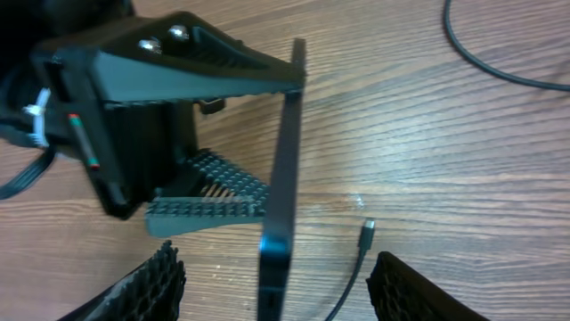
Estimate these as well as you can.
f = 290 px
Comparing how far the spot at [169, 121] and the spot at [70, 247] are from the camera, the farther is the spot at [70, 247].
Of the spot at [514, 135] and the spot at [80, 201], the shallower in depth is the spot at [514, 135].
The spot at [416, 81] has a depth from the camera of 285 mm.
The range from the camera to the spot at [541, 153] is 245 mm.
The spot at [454, 195] is at a depth of 260 mm.
The spot at [541, 153] lies at a distance from the spot at [70, 247] of about 543 mm.
Going straight from the spot at [80, 201] to the spot at [416, 81] covers 447 mm.
